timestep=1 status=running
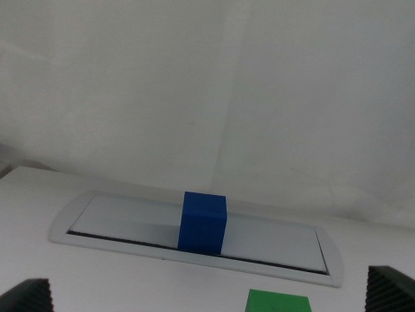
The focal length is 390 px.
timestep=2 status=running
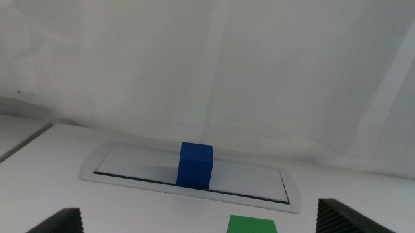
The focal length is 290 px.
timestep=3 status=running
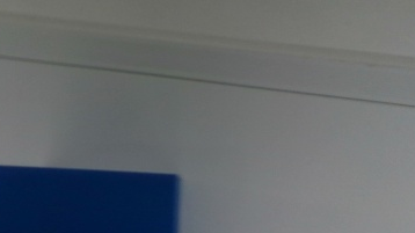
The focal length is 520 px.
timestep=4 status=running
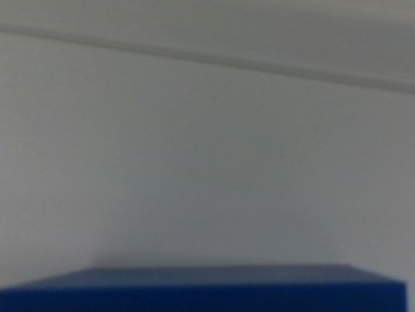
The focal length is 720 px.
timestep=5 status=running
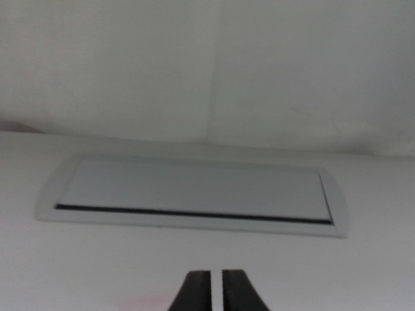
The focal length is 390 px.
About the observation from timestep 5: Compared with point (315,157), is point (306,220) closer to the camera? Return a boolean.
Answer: True
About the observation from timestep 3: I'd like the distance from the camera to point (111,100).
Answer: Roughly 18.3 cm.
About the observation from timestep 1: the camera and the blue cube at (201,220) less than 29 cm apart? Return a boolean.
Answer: False
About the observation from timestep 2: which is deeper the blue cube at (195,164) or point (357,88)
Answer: Point (357,88) is the more distant one.
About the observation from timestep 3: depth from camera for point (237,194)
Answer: 17.9 cm.
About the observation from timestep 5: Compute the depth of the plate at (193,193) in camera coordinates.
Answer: Looks like 43.3 cm.
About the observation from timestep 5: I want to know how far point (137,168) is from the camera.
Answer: 47.1 cm, roughly.
